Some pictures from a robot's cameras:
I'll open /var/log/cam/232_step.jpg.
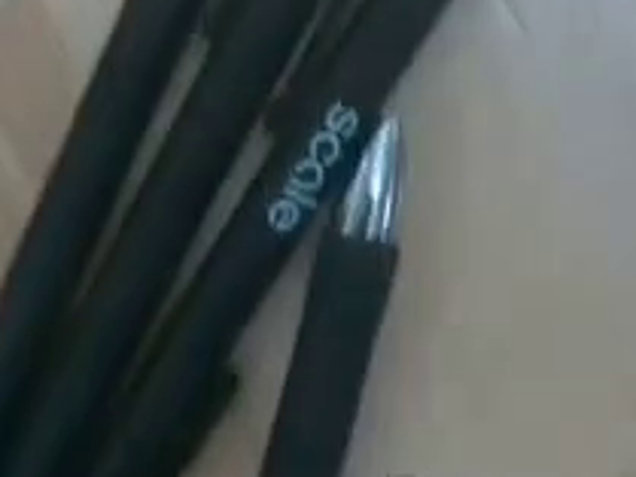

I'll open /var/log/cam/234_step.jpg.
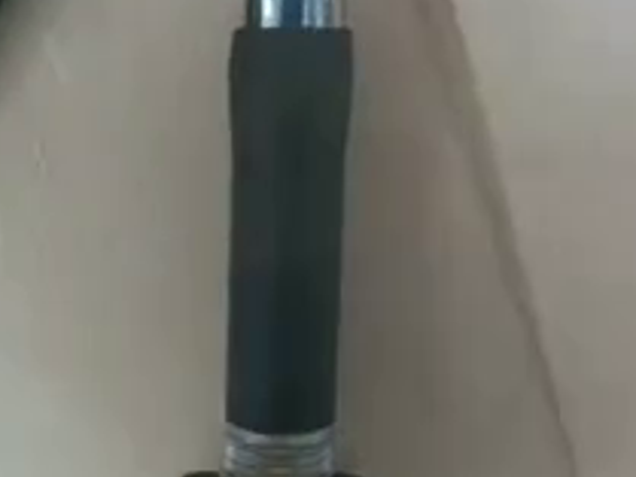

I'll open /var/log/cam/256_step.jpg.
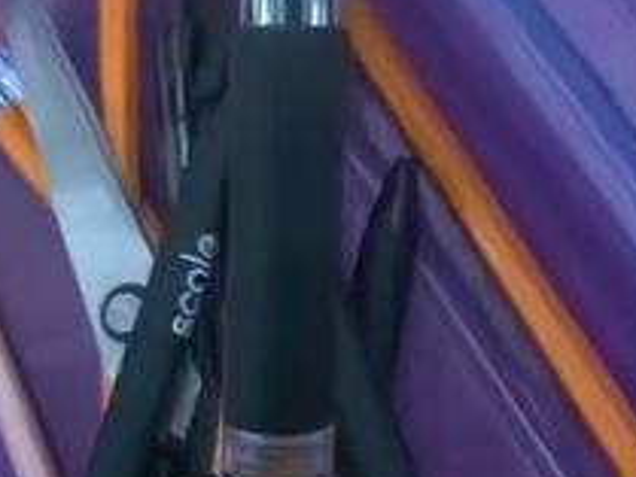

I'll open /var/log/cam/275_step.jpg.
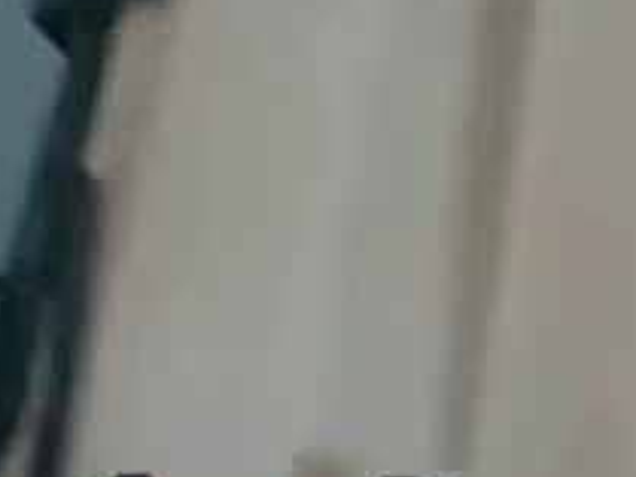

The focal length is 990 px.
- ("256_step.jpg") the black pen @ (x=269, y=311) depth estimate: 10.0 cm
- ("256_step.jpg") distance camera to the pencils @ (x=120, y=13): 19.3 cm
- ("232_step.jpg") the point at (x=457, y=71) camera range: 14.1 cm
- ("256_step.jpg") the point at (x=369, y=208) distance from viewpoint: 18.8 cm
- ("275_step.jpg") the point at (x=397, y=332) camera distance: 26.4 cm
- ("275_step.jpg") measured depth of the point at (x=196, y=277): 29.4 cm
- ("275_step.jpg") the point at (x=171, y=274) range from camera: 29.8 cm
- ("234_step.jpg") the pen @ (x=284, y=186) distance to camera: 9.3 cm
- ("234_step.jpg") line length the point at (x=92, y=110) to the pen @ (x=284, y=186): 2.2 cm
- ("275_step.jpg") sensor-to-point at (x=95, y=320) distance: 30.1 cm
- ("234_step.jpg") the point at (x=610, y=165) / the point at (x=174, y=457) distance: 5.4 cm
